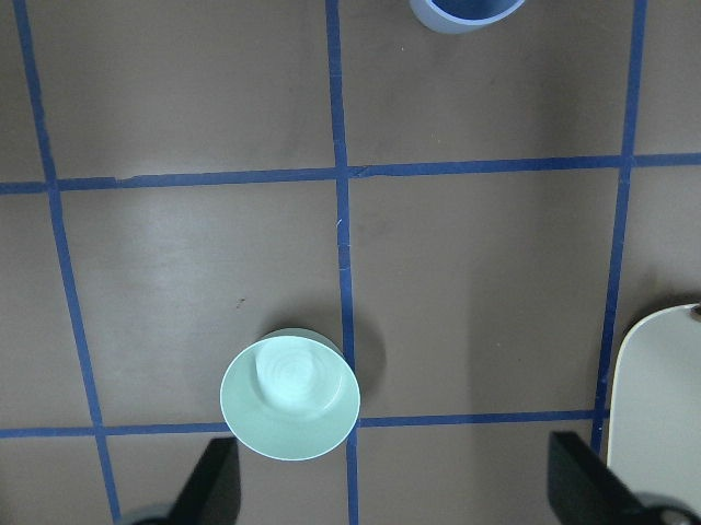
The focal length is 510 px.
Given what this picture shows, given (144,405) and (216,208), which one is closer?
(216,208)

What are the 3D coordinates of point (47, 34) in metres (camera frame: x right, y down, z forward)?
(-0.240, -0.180, 0.398)

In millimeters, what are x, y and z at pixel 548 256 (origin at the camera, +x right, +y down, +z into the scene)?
(170, -5, 445)

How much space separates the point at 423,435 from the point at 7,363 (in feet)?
1.314

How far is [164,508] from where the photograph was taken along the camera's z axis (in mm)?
520

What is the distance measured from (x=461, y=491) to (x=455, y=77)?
39.5 cm

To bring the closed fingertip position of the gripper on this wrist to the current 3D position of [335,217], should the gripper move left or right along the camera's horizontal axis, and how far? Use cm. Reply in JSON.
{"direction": "left", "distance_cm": 2.6}

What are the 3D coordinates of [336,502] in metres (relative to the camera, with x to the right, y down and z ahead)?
(-0.016, 0.244, 0.517)

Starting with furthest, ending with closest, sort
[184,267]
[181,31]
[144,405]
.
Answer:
[144,405] > [184,267] > [181,31]

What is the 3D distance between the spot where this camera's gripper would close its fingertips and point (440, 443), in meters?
0.365

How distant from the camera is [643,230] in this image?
43.8 centimetres

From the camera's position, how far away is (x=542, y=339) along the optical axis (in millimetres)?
467

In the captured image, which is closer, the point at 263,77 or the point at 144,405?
the point at 263,77

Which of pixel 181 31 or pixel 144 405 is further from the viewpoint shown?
pixel 144 405

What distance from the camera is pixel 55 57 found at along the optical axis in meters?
0.402

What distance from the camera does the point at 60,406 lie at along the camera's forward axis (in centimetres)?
48.9

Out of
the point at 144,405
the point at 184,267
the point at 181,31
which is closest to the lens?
the point at 181,31

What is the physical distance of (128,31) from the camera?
397mm

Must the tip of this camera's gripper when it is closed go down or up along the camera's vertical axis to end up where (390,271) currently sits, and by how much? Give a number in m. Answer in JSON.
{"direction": "up", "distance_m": 0.049}

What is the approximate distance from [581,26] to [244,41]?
0.262m

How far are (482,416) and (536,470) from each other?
85mm

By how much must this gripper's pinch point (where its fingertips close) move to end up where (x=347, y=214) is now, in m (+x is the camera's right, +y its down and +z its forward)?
(-0.016, -0.098, 0.276)

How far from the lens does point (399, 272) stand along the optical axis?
1.475 feet

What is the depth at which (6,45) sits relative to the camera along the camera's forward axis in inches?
15.75

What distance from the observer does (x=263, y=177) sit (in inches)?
16.81

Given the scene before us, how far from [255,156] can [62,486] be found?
391 mm

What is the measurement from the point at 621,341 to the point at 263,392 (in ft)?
1.096
